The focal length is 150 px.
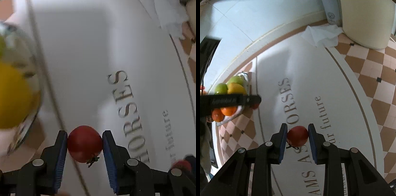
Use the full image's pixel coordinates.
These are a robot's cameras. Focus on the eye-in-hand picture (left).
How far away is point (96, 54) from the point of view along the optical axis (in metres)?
0.187

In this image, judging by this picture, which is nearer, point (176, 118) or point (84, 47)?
point (84, 47)

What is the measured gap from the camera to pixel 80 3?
0.187 metres

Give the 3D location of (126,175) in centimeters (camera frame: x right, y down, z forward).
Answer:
(1.6, 4.2, 7.2)

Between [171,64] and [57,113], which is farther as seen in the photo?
[171,64]

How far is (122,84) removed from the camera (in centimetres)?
19.5

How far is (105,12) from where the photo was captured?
0.197 meters

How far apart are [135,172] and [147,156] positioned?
0.150 metres

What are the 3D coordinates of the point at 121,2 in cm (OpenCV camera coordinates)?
(4.4, -16.0, 20.8)

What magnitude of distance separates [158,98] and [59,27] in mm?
173

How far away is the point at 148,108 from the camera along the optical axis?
0.204 meters

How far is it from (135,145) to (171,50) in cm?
17.2

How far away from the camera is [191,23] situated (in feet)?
0.807

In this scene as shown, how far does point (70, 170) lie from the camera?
0.547 feet

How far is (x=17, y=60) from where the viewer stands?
5.67 inches

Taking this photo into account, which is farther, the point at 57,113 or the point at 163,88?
the point at 163,88

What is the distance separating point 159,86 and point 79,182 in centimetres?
17.7
